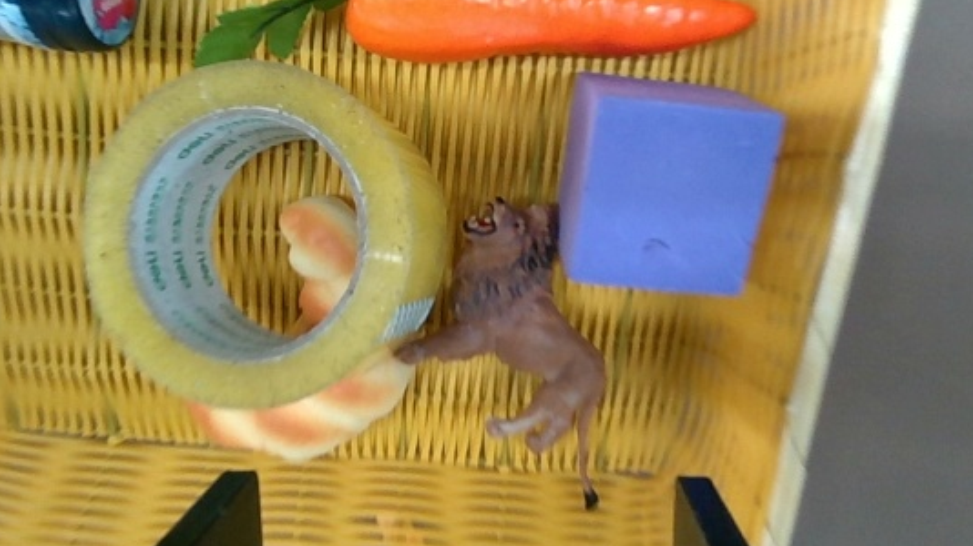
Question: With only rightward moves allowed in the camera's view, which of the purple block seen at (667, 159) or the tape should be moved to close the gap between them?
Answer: The tape

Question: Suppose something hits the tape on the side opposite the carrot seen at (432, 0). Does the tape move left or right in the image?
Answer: Right

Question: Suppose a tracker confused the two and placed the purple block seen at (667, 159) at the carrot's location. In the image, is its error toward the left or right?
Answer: Left

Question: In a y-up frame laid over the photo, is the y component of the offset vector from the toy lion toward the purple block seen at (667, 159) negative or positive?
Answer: Positive

